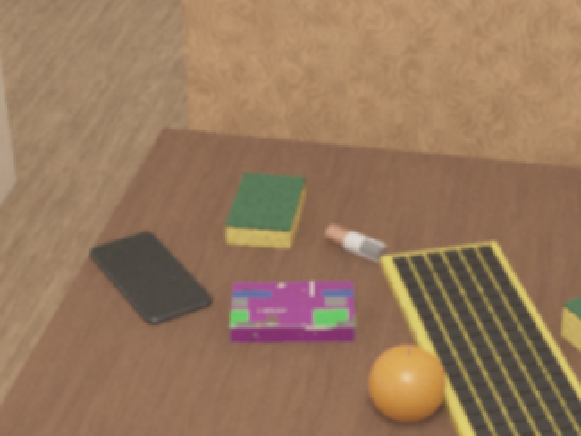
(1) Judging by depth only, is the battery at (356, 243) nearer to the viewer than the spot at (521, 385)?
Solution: no
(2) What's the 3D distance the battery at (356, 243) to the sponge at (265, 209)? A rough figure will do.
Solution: 11 cm
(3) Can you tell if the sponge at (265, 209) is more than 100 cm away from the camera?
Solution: yes
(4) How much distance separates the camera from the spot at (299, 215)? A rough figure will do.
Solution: 163 cm
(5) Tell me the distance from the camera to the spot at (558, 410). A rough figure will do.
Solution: 133 cm
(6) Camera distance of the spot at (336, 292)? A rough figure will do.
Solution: 148 cm
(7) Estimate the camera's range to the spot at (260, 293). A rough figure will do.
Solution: 148 cm
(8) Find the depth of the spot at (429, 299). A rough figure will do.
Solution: 148 cm
